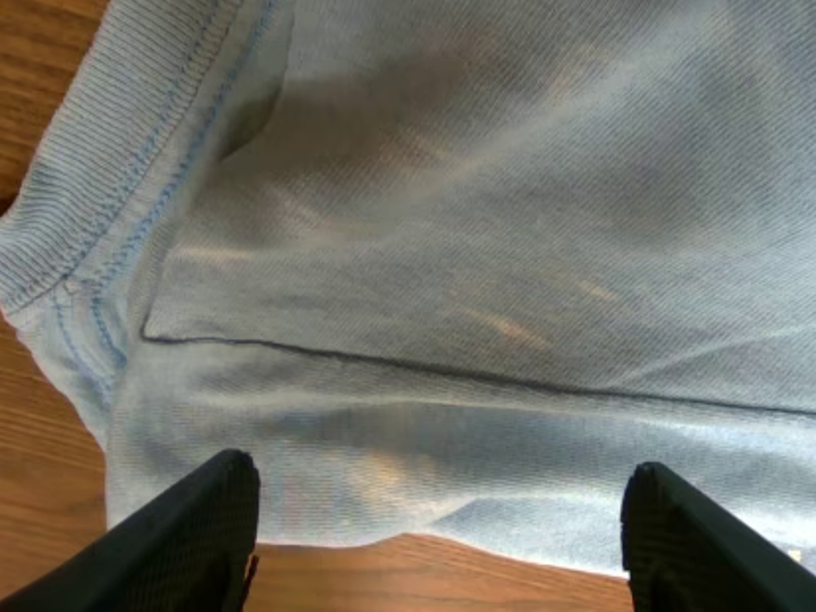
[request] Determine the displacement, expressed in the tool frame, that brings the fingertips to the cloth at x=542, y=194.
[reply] It's 0.018 m to the right, 0.032 m up and 0.038 m forward.
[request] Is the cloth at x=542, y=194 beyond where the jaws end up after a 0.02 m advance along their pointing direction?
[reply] yes
